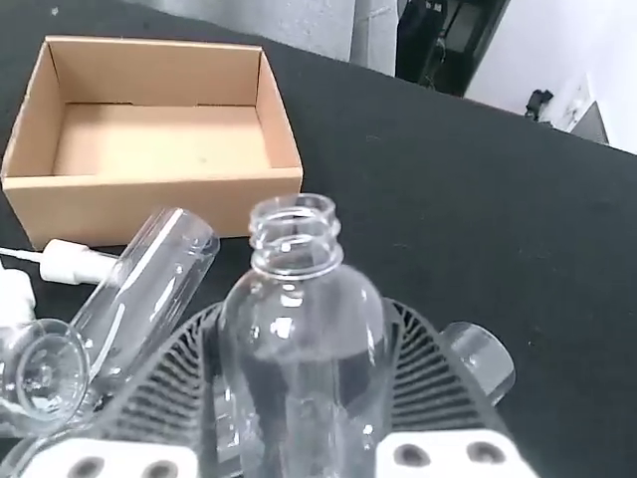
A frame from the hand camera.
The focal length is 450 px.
1. Can you estimate how far the spot at pixel (131, 18) is from the spot at pixel (588, 423)?
(A) 12.1 inches (B) 20.2 inches
(B)
2. What distance separates the spot at pixel (515, 213) from the camera?
(A) 6.8 inches (B) 13.0 inches
(B)
3. Give the depth of the spot at pixel (549, 450) relative to the camera.
(A) 9.0 inches (B) 5.0 inches
(A)
4. The spot at pixel (131, 18) or the spot at pixel (588, 423): which one is farther away from the camera?
(A) the spot at pixel (588, 423) (B) the spot at pixel (131, 18)
(B)
